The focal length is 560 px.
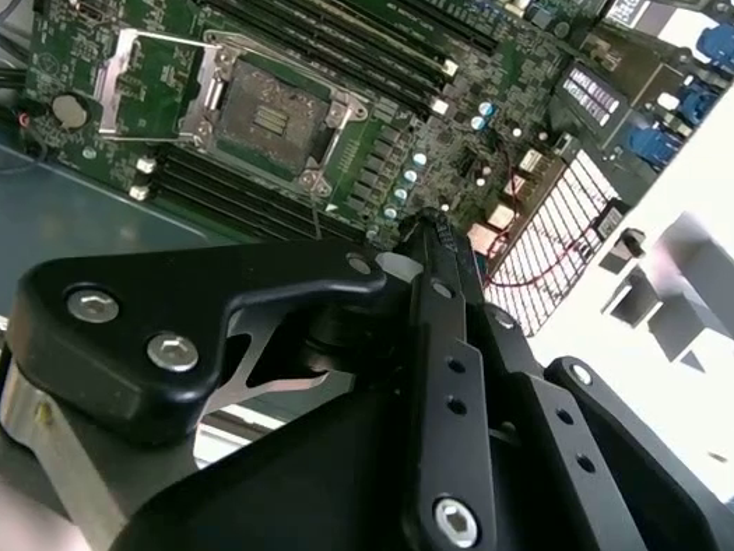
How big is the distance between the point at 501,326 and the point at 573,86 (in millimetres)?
218

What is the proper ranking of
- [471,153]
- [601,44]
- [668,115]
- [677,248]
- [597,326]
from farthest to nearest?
[597,326]
[677,248]
[471,153]
[601,44]
[668,115]

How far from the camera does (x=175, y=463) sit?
0.074 m

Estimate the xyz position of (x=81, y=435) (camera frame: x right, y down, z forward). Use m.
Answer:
(-0.037, 0.021, 0.072)

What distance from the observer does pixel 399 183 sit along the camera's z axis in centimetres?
35.7

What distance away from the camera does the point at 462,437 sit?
7.8 centimetres

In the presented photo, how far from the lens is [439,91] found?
1.033 feet

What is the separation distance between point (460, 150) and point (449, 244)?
206 mm

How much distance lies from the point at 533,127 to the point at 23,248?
291mm

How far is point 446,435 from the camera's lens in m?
0.076

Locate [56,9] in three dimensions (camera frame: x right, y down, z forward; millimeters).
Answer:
(-176, -152, 325)

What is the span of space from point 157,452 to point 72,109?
33.7 centimetres

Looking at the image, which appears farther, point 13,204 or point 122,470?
point 13,204

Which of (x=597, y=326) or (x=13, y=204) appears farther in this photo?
(x=597, y=326)

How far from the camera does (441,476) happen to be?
0.069 meters

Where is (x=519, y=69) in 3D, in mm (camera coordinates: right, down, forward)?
(88, -119, 317)

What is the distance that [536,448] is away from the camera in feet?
0.287

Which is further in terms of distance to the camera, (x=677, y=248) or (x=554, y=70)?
(x=677, y=248)

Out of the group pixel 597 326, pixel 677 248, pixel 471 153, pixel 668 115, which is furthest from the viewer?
pixel 597 326

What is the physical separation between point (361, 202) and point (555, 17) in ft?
0.512

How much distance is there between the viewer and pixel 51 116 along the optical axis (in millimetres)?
358

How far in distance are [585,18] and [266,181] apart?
21.2 cm

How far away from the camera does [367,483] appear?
0.073 m
